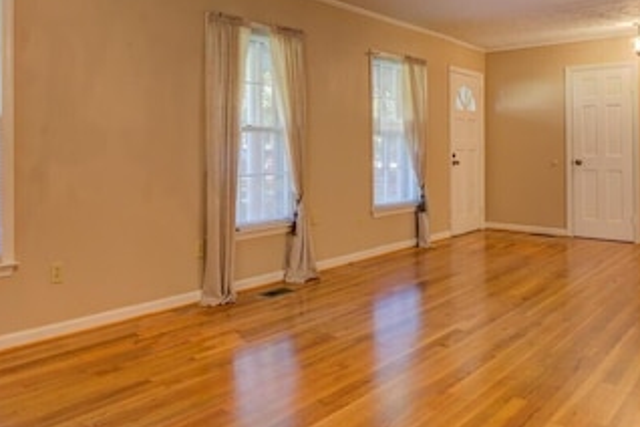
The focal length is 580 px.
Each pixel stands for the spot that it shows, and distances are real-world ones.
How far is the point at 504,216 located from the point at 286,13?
4964 mm

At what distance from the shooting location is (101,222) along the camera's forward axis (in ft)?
12.3

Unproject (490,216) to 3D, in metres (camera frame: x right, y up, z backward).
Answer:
(2.33, -0.01, -8.88)

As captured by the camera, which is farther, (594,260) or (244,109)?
(594,260)

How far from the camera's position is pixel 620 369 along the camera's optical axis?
11.7ft

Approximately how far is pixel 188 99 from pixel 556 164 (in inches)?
225

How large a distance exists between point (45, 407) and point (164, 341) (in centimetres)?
103

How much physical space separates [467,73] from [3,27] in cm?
646

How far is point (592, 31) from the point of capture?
7499 millimetres

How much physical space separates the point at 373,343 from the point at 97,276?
1.83 meters

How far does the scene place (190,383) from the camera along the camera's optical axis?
303 centimetres

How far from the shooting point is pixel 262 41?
16.3 feet

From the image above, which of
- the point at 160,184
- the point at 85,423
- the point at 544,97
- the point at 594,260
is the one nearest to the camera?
the point at 85,423

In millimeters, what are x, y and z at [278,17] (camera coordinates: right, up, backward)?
(-380, 1737, -5031)

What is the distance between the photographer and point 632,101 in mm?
7768

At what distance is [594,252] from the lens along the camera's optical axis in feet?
23.5

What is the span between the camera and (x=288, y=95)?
505cm

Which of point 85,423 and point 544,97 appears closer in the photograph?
point 85,423

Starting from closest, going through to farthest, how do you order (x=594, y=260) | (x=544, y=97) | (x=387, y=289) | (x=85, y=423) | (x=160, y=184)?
(x=85, y=423) < (x=160, y=184) < (x=387, y=289) < (x=594, y=260) < (x=544, y=97)

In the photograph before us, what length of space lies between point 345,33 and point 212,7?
72.7 inches

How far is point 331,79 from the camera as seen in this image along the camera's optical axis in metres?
5.75

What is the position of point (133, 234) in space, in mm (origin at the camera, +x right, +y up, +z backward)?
(-1325, -149, -3976)

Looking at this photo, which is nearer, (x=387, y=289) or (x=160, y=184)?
(x=160, y=184)
